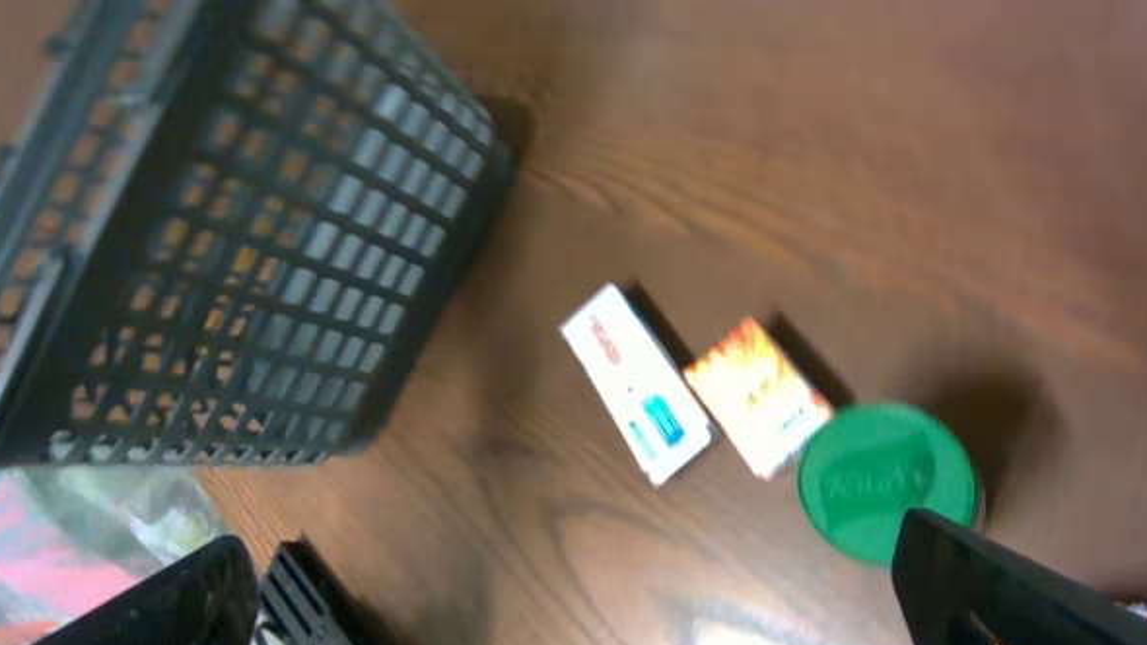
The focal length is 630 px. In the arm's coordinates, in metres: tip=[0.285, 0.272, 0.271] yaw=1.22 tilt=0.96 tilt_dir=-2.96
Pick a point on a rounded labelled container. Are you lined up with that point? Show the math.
Rounded labelled container: at (883, 467)
Spot straight below the gripper: (894, 579)
Gap right in the picture ≈ 0.016 m
Gap up in the picture ≈ 0.042 m
Picture right, in the arm's axes = (cos(yaw), sin(yaw)) = (cos(1.22), sin(1.22)) = (0.344, 0.939)
Picture up, in the arm's axes = (-sin(yaw), cos(yaw)) = (-0.939, 0.344)
Move = gap right × picture right + gap up × picture up = 0.016 × (0.344, 0.939) + 0.042 × (-0.939, 0.344) = (-0.034, 0.029) m
Goal = tip + move = (0.285, 0.272) + (-0.034, 0.029) = (0.251, 0.301) m
Distance to move = √((-0.034)² + 0.029²) = 0.045 m
Lined up (within 0.02 m)? 0.045 ≥ 0.02, so no
